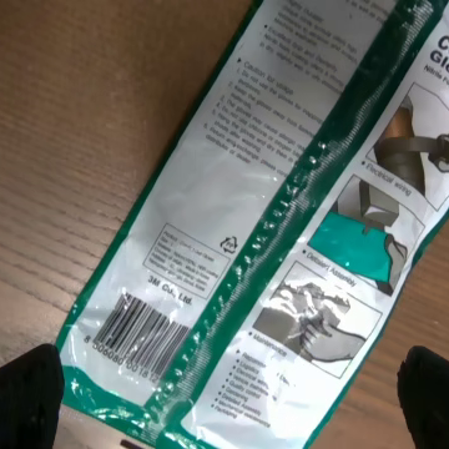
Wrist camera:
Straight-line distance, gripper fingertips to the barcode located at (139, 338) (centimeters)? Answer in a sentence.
From the fingertips, the distance to the barcode located at (139, 338) comes to 10.6 centimeters.
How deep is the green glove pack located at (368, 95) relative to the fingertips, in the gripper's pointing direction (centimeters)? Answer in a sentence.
The remaining forward travel before the fingers are even with the green glove pack located at (368, 95) is 11.5 centimeters.
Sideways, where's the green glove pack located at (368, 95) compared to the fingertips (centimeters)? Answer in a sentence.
The sideways correction needed to align the end effector with the green glove pack located at (368, 95) is 6.2 centimeters to the right.
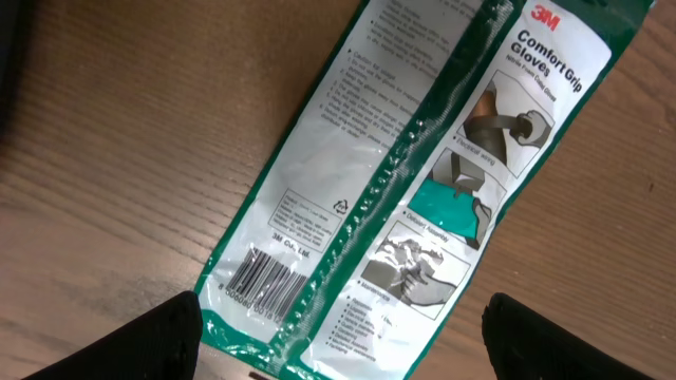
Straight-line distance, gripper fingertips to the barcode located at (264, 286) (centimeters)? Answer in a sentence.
From the fingertips, the distance to the barcode located at (264, 286) comes to 10.7 centimeters.
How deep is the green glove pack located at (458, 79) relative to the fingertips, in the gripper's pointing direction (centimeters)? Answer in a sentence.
The remaining forward travel before the fingers are even with the green glove pack located at (458, 79) is 11.5 centimeters.
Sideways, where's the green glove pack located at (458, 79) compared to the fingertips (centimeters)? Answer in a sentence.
The sideways correction needed to align the end effector with the green glove pack located at (458, 79) is 6.2 centimeters to the right.
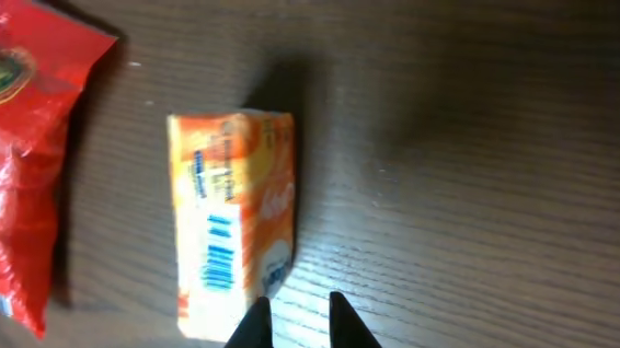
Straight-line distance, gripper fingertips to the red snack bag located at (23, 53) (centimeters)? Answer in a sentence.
From the fingertips, the distance to the red snack bag located at (23, 53) comes to 15.7 centimeters.
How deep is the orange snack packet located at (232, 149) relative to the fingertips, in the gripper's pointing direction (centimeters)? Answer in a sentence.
The remaining forward travel before the fingers are even with the orange snack packet located at (232, 149) is 2.5 centimeters.
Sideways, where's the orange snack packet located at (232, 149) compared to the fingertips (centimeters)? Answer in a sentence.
The sideways correction needed to align the end effector with the orange snack packet located at (232, 149) is 1.7 centimeters to the left.
